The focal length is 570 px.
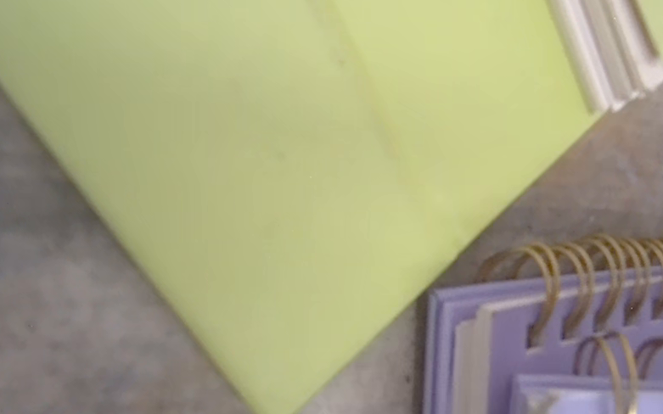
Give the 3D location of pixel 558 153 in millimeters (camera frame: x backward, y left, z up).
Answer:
(-98, -40, 9)

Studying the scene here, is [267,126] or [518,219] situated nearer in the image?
[267,126]

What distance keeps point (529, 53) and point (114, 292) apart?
0.233 ft

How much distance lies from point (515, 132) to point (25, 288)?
0.239 ft

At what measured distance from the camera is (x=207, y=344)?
73mm

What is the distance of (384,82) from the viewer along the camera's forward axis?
82 millimetres

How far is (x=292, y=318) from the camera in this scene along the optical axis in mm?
77

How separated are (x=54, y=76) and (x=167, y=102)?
11 millimetres

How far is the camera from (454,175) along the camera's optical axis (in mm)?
88

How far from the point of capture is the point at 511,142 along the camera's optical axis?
0.306 ft

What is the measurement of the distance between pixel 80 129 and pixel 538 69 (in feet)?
0.227

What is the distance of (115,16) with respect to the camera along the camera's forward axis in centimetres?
6.7

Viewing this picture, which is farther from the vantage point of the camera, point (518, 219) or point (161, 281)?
point (518, 219)

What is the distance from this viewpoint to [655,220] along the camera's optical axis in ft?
0.396

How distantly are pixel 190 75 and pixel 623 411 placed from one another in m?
0.069

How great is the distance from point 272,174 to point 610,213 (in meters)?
0.076

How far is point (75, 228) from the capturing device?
71mm

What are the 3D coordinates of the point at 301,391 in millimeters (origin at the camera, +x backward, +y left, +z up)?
(-78, 4, -24)

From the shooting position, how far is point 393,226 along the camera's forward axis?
84mm

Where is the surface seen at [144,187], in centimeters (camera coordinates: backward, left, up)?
(-6.9, 2.1, 0.2)
